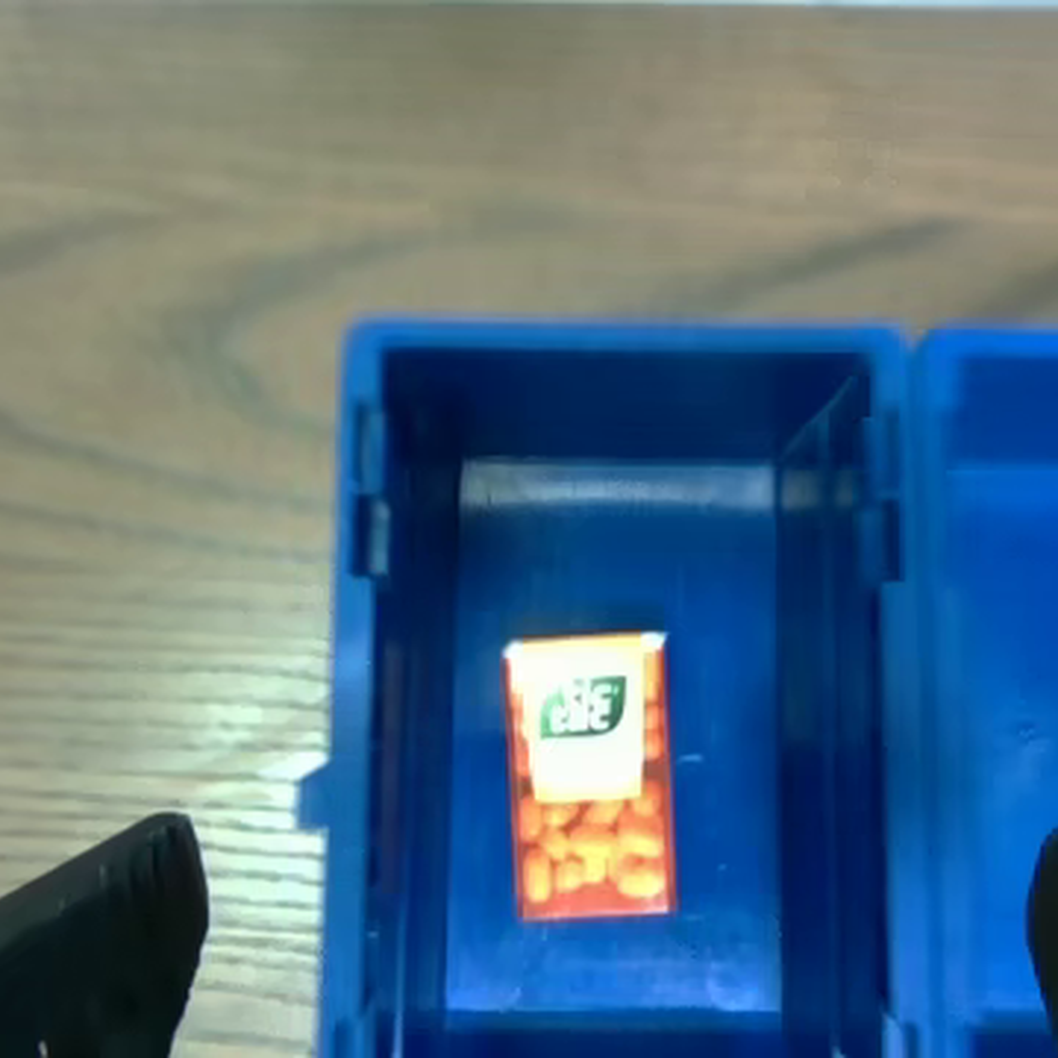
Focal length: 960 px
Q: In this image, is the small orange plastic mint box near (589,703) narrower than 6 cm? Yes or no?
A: Yes
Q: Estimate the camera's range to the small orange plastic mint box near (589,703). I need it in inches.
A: 8 in
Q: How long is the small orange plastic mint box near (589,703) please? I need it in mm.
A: 62 mm
